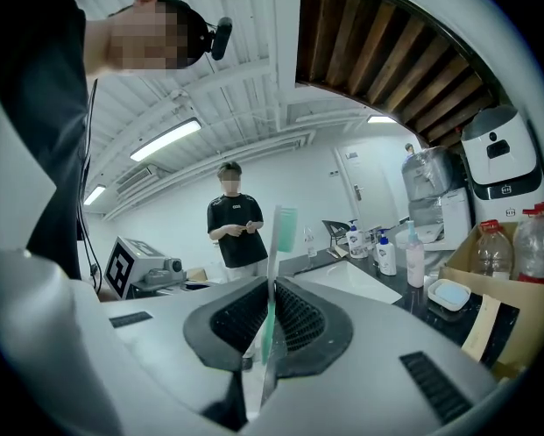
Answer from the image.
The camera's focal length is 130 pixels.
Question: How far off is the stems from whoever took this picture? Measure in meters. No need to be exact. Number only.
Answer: can't see any stems

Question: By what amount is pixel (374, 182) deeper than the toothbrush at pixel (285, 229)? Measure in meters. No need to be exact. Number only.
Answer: 2.3

